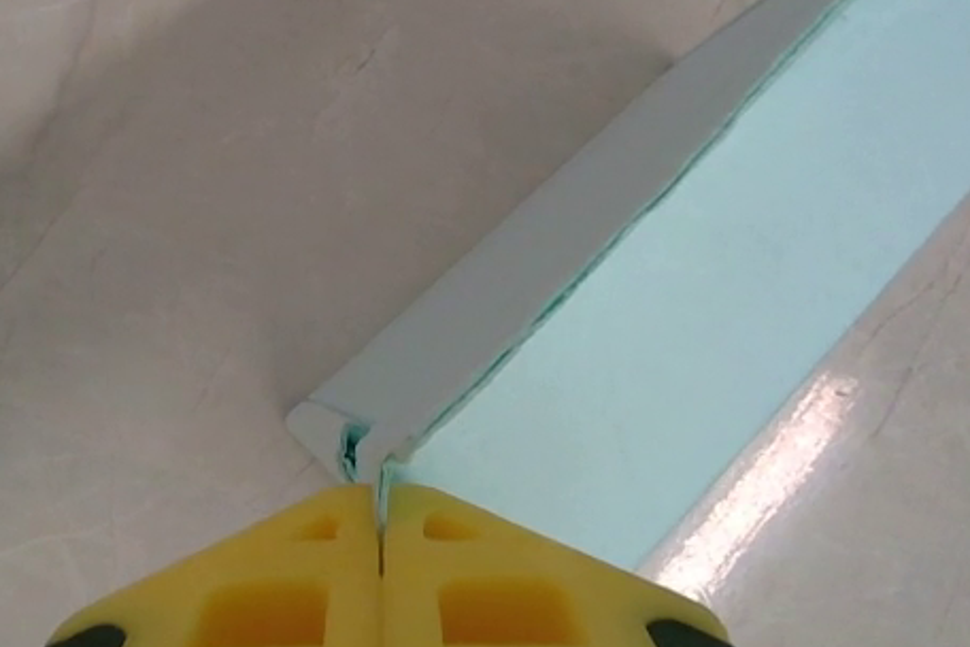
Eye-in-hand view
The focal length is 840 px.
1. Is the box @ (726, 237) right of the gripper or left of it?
right
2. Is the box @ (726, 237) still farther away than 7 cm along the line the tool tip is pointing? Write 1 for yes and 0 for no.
0
